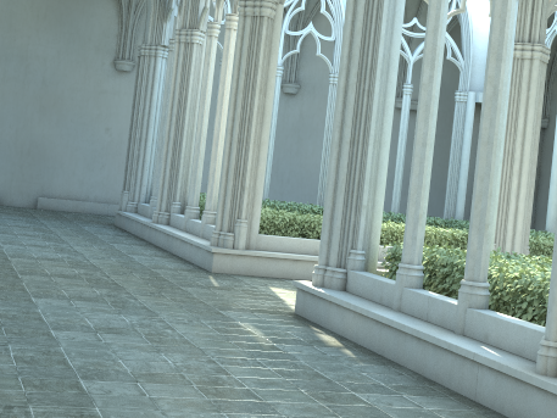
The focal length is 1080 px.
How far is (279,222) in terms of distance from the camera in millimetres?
16796

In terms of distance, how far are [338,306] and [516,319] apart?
2.74 m

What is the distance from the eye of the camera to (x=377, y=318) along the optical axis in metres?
9.81

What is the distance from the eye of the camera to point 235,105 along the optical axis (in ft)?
52.7

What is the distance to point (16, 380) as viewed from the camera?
23.1 ft

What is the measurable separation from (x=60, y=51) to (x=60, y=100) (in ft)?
4.12

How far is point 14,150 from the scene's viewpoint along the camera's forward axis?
1081 inches

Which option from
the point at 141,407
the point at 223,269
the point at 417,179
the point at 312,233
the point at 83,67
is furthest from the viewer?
the point at 83,67

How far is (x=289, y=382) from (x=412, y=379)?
1195mm

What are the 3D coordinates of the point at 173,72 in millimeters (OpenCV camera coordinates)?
(-1991, -2594, 20412)

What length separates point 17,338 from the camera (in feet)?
28.2

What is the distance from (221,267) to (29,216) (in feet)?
31.7

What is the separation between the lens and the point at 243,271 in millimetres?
15904

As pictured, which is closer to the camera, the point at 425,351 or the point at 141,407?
the point at 141,407

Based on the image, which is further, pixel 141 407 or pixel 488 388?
pixel 488 388

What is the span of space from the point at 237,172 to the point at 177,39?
5.31 meters

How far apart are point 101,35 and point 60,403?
2238cm

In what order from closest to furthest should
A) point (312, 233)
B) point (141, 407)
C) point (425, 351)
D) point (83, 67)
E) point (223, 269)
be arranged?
point (141, 407), point (425, 351), point (223, 269), point (312, 233), point (83, 67)

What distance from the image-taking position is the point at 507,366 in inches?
299

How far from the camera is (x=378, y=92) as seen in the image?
11469 millimetres

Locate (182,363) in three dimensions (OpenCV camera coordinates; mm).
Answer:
(-727, 1163, 8270)

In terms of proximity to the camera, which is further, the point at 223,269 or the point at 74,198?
the point at 74,198

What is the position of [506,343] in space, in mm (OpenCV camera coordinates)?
(1732, 1014, 8292)
